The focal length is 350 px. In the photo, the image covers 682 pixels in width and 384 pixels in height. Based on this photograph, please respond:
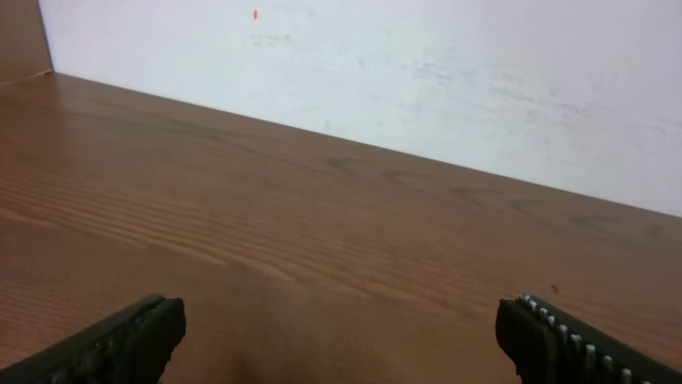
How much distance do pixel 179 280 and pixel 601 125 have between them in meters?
0.67

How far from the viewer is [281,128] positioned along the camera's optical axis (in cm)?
59.1

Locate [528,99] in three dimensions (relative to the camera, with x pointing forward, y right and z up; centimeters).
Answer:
(56.1, 29.8, 15.0)

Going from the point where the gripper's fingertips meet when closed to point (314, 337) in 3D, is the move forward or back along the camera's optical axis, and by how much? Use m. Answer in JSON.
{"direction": "forward", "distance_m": 0.177}

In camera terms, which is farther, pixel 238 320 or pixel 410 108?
pixel 410 108

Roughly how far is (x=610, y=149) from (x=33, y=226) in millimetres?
804

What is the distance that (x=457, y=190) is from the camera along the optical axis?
0.54 m

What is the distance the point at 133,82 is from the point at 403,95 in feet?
1.48

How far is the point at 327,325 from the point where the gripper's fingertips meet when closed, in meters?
0.20

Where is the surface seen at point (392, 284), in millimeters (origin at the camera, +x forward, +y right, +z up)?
(339, 47, -90)

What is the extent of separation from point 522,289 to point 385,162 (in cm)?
27.7

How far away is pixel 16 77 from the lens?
532 mm

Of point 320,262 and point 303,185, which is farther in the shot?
point 303,185

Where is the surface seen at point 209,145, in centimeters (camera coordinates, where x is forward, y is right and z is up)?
(49.0, -19.3, 6.6)

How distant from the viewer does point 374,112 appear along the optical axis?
582mm

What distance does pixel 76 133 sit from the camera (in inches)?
17.50

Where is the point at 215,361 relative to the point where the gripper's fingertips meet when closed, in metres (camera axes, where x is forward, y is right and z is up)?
(0.146, -0.090, -0.085)

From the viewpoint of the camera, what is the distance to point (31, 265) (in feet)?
0.90

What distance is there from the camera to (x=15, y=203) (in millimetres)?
323

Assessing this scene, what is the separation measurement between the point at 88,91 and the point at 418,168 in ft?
1.81

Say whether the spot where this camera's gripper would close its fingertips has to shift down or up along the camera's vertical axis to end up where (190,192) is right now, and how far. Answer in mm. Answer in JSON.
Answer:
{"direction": "up", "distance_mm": 33}

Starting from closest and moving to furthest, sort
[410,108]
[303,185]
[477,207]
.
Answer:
[303,185]
[477,207]
[410,108]

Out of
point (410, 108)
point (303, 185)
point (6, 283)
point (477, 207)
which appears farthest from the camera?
point (410, 108)

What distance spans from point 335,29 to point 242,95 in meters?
0.19

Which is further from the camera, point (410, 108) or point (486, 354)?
point (410, 108)

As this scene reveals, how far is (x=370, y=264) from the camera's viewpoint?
1.169 feet

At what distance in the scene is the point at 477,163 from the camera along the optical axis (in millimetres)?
622
